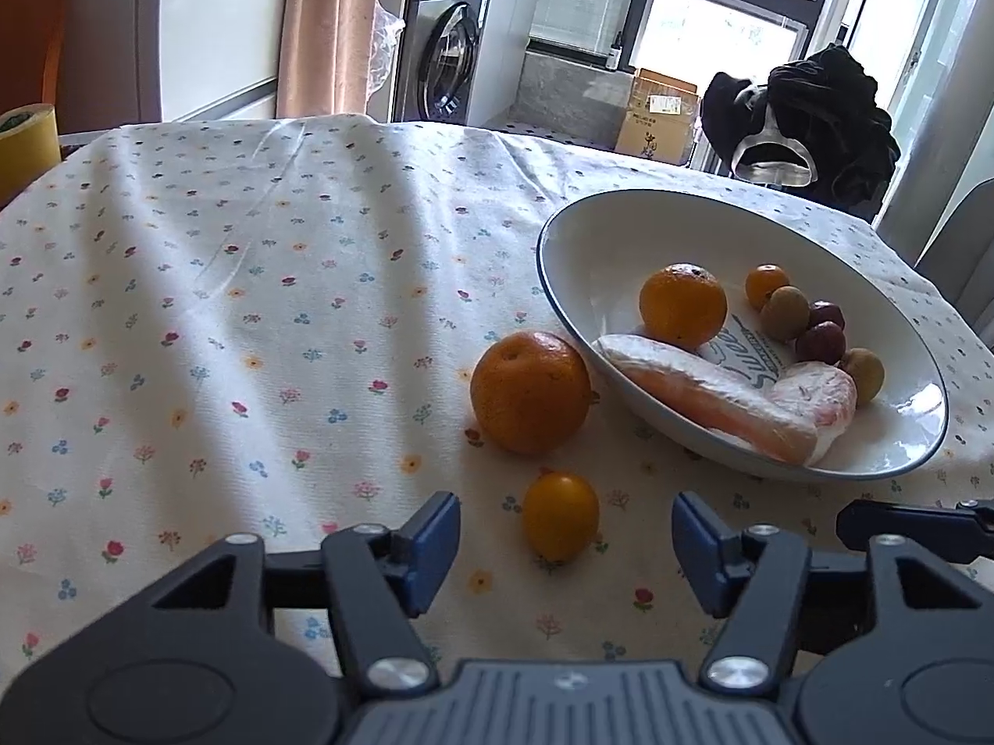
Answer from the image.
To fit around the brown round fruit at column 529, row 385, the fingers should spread 4 cm.
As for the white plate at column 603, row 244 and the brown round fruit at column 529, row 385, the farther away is the white plate.
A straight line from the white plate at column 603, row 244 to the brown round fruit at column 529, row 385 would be 12 cm long.
